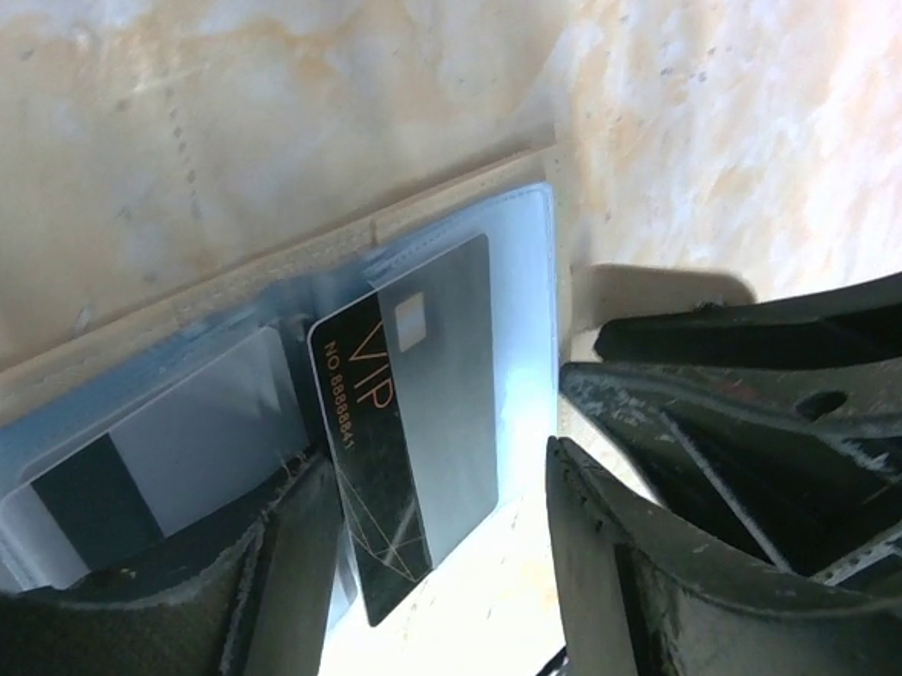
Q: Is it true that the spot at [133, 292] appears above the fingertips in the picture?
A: Yes
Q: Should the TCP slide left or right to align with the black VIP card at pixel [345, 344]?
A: Left
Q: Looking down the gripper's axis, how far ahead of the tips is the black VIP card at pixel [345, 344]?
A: 0.007 m
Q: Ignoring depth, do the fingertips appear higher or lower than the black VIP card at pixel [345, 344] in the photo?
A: Lower
